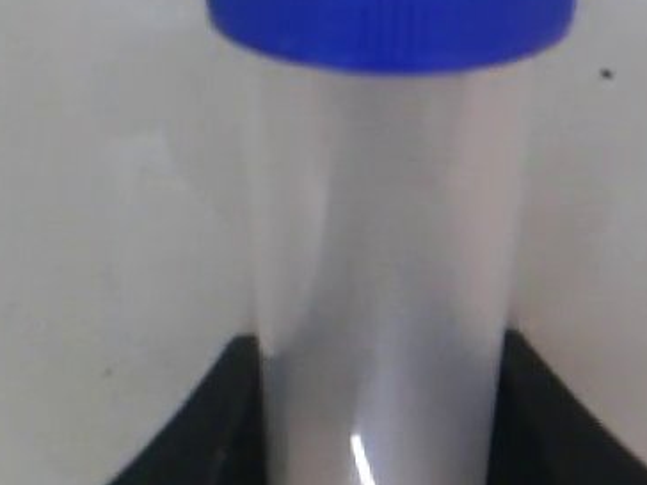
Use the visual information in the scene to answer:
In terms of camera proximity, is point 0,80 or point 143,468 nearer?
point 143,468

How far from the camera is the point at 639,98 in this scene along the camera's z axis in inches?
4.02

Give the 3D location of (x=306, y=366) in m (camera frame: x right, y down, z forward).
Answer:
(-0.002, 0.013, 0.092)

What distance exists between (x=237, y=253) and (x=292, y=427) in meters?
0.031

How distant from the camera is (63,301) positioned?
0.413 ft

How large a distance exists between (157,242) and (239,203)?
0.013 metres

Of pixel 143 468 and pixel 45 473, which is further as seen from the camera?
pixel 45 473

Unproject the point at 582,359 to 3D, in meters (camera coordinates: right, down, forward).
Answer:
(0.036, 0.016, 0.122)

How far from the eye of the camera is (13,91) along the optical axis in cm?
11.1

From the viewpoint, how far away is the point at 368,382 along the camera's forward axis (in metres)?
0.089

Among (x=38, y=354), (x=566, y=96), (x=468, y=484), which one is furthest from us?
(x=38, y=354)

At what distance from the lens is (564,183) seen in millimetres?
109

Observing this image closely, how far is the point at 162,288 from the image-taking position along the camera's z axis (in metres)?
0.123

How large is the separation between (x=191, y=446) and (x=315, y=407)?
0.57 inches

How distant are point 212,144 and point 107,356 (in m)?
0.038

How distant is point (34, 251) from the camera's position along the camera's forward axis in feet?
0.402

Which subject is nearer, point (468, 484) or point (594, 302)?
point (468, 484)

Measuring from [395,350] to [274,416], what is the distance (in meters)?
0.018

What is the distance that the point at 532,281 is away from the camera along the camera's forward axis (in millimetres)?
117

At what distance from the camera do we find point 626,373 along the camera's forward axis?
0.122 meters

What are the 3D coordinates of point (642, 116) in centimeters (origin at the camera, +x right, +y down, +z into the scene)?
(3.8, -1.5, 10.3)

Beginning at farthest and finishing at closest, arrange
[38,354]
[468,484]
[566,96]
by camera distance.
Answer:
[38,354] > [566,96] > [468,484]
